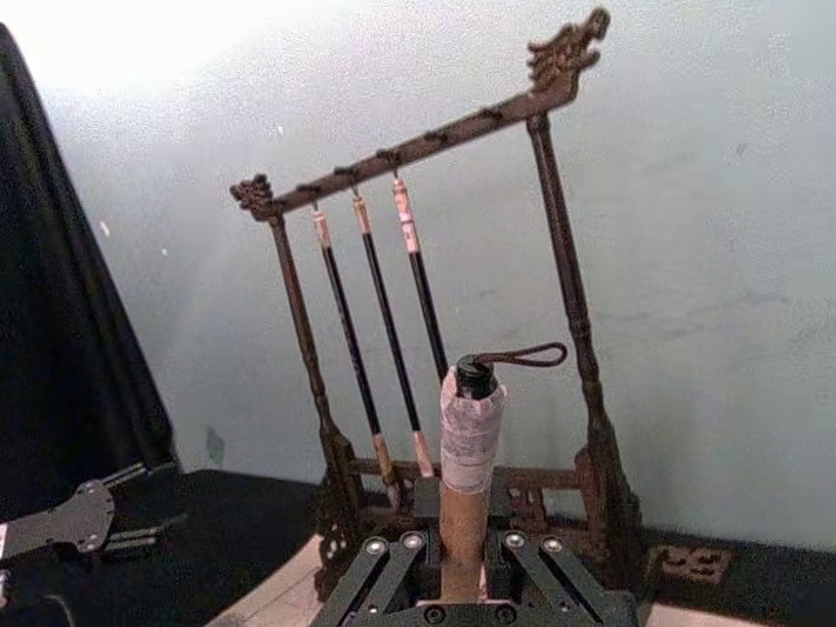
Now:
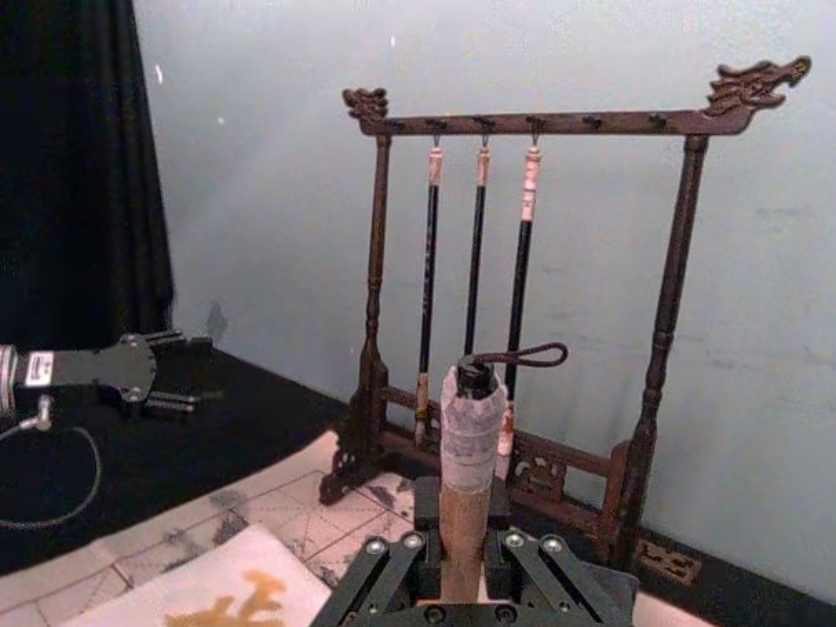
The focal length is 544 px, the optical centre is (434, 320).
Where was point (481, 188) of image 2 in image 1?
[366, 235]
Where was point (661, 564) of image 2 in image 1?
[687, 567]
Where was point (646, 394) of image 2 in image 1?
[586, 389]
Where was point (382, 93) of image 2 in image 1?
[262, 178]
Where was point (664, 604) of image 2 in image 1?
[693, 612]
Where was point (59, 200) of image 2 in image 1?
[40, 372]
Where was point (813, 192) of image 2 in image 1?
[690, 133]
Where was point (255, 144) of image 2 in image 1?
[198, 263]
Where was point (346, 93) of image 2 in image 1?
[232, 189]
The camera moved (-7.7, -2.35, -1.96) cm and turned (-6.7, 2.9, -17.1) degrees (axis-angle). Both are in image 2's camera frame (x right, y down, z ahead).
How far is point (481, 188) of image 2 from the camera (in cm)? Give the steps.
Match in image 1: (366, 235)
Lens distortion: small
Corrected for the turn = (366, 235) rotated by (6.7, -2.9, 17.1) degrees = (375, 147)
Shift in x = 375 - 481 = -106 px
Pixels from centre = 375 - 434 = -59 px
Depth = (focal length × move right - pixels from centre × move ahead) / shift = (544 × (-7.7) - (-59) × (-1.96)) / (-106) = (-4188.8 - 115.64) / (-106) = -4304.44 / (-106) = 40.6 cm
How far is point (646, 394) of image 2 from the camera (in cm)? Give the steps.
Match in image 1: (586, 389)
Lens distortion: small
Corrected for the turn = (586, 389) rotated by (6.7, -2.9, 17.1) degrees = (538, 362)
Shift in x = 538 - 646 = -108 px
Pixels from centre = 538 - 434 = 104 px
Depth = (focal length × move right - pixels from centre × move ahead) / shift = (544 × (-7.7) - 104 × (-1.96)) / (-108) = (-4188.8 - (-203.84)) / (-108) = -3984.96 / (-108) = 36.9 cm
